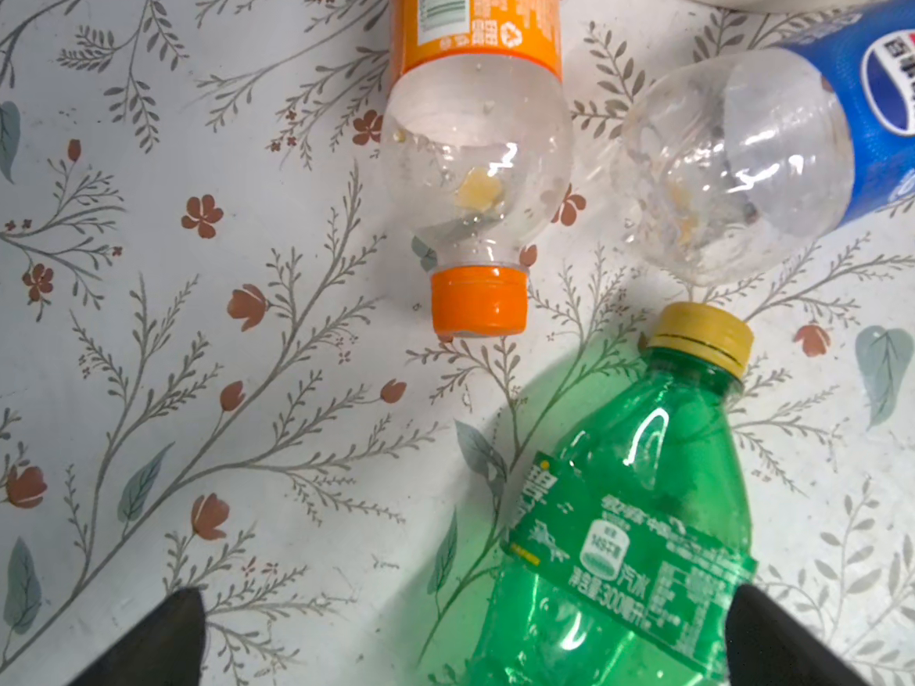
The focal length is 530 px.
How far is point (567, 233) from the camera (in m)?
0.200
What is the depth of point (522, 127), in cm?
15.3
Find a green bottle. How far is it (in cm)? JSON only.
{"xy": [599, 660], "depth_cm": 14.5}
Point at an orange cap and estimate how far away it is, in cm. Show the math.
Pixel: (479, 295)
Opposite edges: (432, 301), (527, 301)
Apparent size = 527 − 432 = 95 px
Physical size ≈ 2.9 cm
Depth = focal length × physical size / apparent size = 530 × 2.9 / 95 = 16.2 cm
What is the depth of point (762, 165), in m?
0.141
